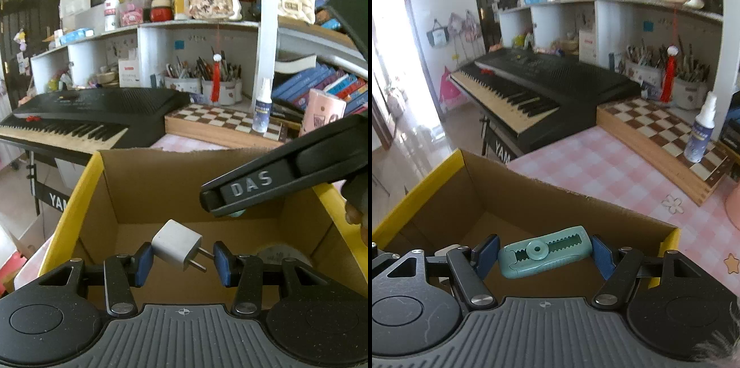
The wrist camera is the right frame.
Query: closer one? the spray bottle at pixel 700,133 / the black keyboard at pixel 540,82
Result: the spray bottle
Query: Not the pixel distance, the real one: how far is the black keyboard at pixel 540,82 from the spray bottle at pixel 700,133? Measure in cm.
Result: 45.4 cm
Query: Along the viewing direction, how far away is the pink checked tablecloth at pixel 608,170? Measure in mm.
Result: 346 mm
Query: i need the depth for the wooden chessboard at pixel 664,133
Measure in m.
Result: 0.342 m
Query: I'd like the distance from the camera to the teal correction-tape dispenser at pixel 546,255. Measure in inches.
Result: 4.9 in
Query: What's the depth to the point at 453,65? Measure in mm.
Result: 1802 mm
